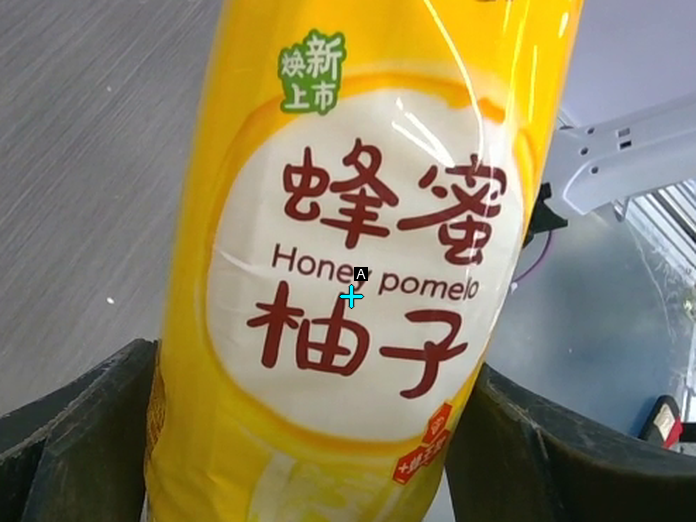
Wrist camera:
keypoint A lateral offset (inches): right: 0.4
